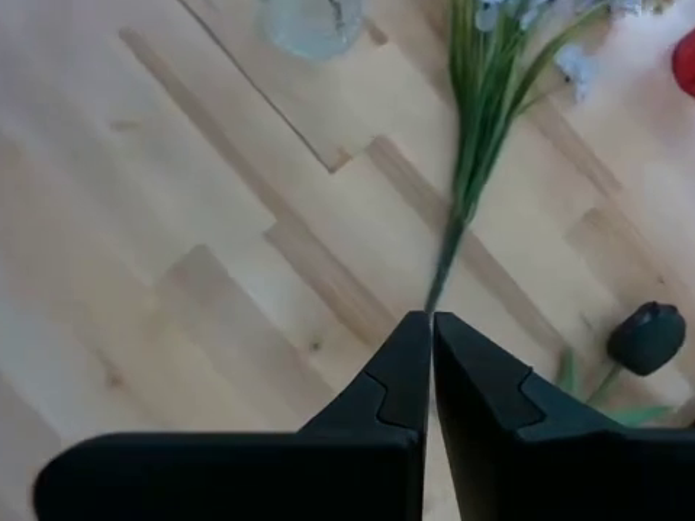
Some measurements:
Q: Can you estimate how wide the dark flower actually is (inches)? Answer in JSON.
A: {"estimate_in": 1.8}
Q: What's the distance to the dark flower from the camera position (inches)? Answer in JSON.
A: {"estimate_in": 11.1}
